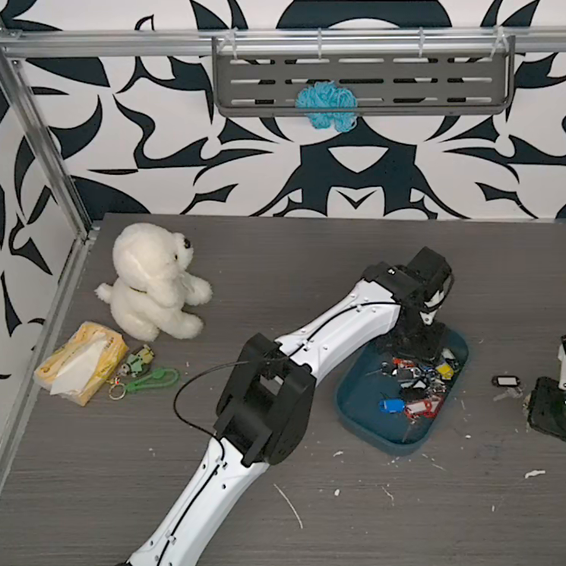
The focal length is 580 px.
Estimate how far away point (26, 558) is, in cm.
81.7
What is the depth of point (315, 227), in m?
1.245
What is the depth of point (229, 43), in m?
0.924
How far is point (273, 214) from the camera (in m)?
1.251
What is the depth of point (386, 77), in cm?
95.4
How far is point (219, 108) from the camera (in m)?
0.929
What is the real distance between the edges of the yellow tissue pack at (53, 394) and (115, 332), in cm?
13.9
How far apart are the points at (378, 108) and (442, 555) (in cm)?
69.4
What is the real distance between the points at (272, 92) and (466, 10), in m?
0.340
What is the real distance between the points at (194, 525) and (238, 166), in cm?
72.1
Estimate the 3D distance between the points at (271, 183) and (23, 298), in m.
0.509
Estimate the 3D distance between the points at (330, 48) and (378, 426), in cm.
62.1
